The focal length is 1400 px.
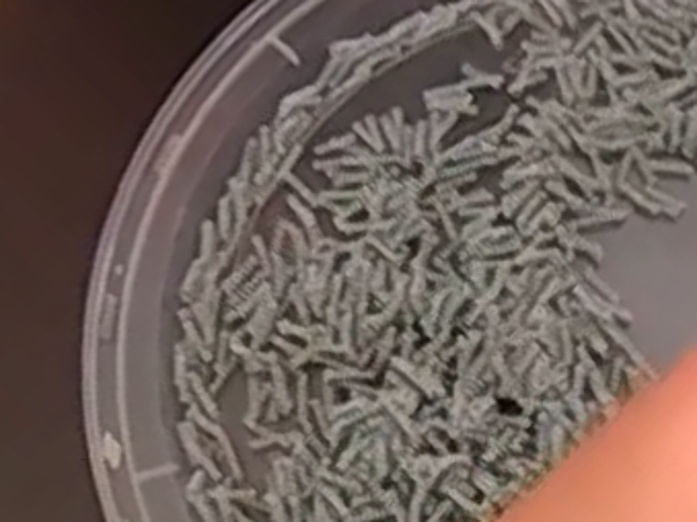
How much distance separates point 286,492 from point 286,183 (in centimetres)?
8.1

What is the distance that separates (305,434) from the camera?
321 millimetres

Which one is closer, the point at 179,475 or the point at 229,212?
the point at 179,475

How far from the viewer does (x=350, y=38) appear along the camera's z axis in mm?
364

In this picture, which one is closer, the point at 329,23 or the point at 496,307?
the point at 496,307

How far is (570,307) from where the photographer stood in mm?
329

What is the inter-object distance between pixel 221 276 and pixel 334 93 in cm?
5.7

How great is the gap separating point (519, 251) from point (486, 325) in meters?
0.02

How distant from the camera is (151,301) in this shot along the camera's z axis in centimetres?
33.5

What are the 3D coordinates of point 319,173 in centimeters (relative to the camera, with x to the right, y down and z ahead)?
(-0.7, -2.1, 35.1)

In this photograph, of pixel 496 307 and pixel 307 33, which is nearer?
pixel 496 307

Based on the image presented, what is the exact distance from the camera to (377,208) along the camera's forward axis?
1.126ft

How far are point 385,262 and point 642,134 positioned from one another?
7.3 cm

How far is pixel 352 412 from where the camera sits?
0.32m

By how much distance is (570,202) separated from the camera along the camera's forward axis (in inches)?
13.47

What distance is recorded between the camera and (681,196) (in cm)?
34.4

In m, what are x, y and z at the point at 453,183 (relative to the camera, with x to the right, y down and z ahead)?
(0.026, -0.019, 0.347)

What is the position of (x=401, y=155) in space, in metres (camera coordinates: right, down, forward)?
(0.014, -0.026, 0.350)

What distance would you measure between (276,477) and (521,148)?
0.10m

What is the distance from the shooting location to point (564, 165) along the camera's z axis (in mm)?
346
